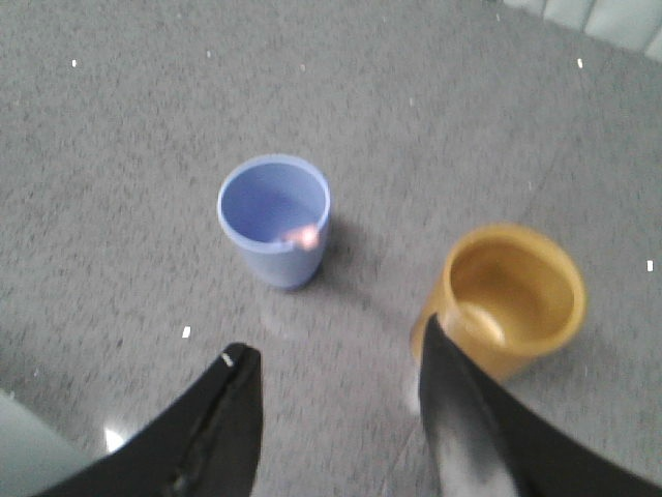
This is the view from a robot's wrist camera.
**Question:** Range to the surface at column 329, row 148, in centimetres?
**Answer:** 50.9 centimetres

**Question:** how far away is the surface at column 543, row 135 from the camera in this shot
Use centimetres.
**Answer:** 51.8 centimetres

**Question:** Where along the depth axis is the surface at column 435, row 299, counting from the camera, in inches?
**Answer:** 12.5 inches

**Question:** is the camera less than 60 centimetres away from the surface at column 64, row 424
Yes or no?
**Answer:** yes

